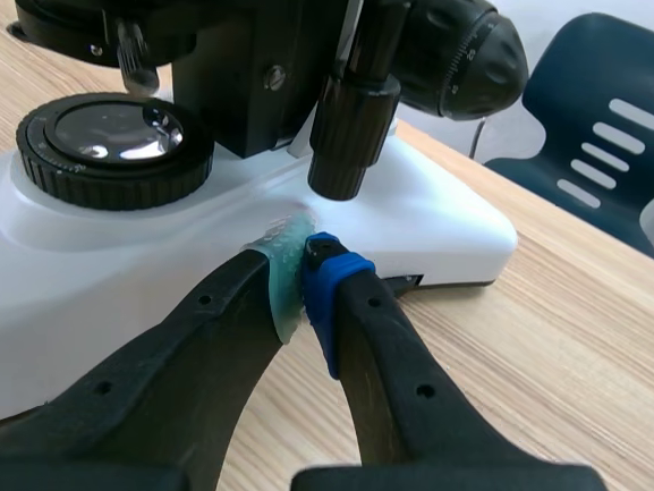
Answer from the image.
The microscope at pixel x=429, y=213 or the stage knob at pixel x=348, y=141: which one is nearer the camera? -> The stage knob
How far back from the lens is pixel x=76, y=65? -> Approximately 369 mm
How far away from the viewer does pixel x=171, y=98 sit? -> Approximately 209 mm
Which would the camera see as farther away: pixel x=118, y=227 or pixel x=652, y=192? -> Pixel x=652, y=192
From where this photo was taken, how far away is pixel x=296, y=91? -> Approximately 187 mm
